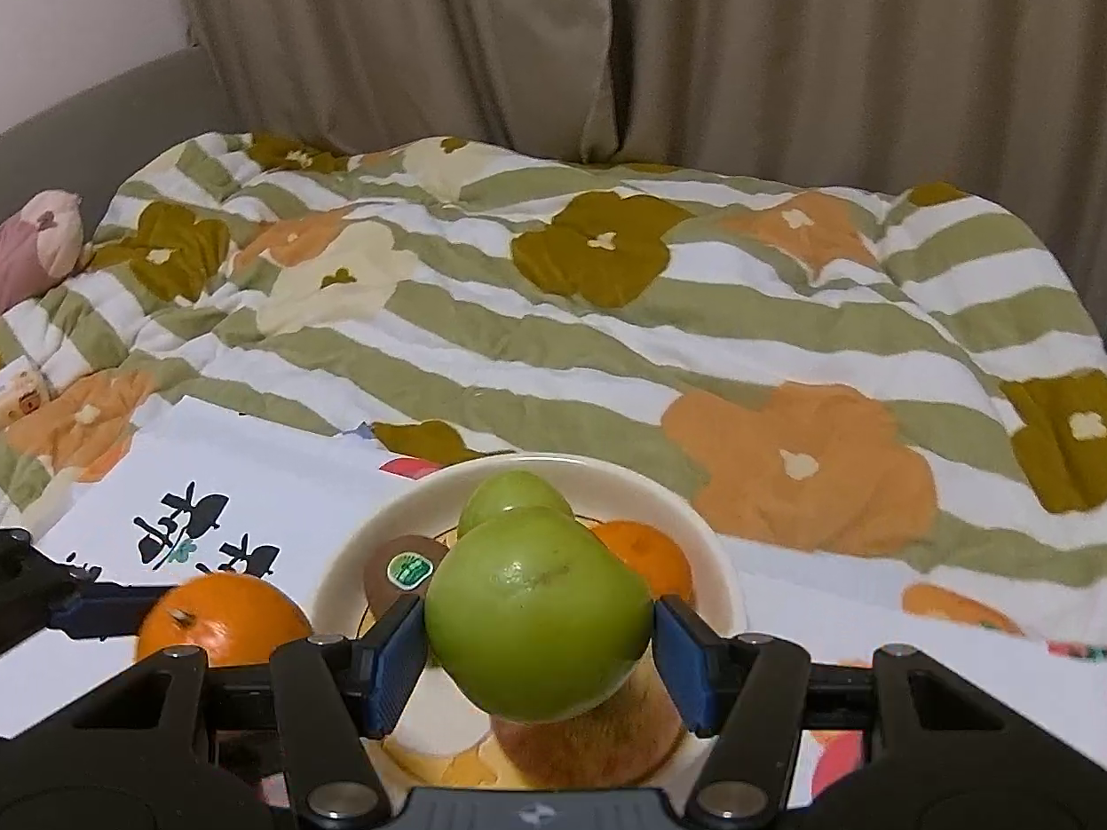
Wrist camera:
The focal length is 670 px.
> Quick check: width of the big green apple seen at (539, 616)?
About 4.6 cm across.
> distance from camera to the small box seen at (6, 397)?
Close to 76.0 cm.
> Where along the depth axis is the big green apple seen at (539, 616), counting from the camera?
Estimated at 12.6 cm.
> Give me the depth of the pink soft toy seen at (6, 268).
The depth is 85.6 cm.
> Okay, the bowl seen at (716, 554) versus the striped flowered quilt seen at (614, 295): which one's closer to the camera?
Going with the bowl.
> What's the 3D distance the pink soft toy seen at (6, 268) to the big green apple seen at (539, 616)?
Approximately 123.0 cm.
